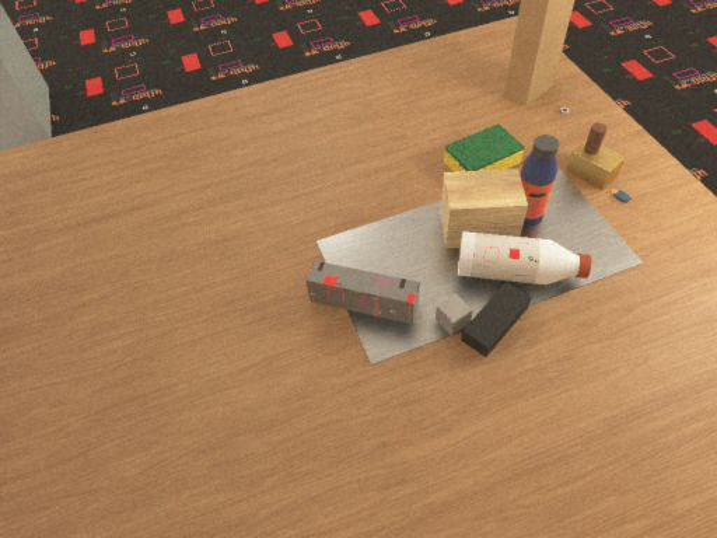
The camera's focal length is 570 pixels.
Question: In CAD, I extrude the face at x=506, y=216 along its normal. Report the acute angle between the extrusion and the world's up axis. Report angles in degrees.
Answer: 90

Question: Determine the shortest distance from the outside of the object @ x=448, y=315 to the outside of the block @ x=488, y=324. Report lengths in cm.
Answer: 0.5

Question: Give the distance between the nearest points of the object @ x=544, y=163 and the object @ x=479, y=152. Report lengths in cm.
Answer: 6.6

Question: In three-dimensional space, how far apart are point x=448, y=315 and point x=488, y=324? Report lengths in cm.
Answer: 4.7

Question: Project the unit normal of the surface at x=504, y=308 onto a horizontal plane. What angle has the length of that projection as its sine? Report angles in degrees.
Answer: 0

